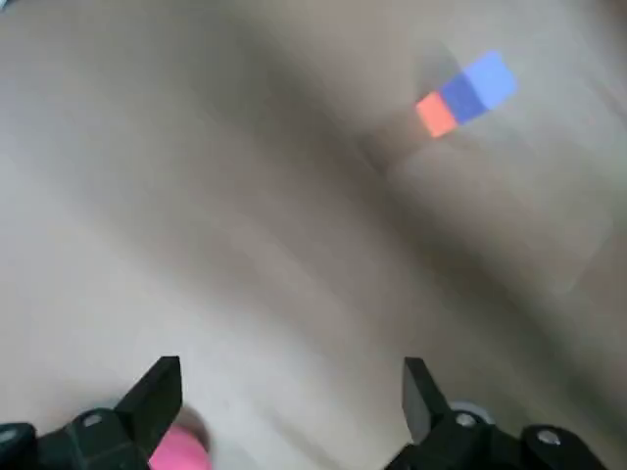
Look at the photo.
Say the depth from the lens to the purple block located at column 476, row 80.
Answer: Around 476 mm.
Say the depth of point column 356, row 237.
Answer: Around 557 mm.
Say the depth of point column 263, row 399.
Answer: Around 514 mm.
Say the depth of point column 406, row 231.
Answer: Around 579 mm.
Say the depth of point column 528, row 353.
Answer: Around 627 mm.
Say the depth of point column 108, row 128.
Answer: Around 477 mm.
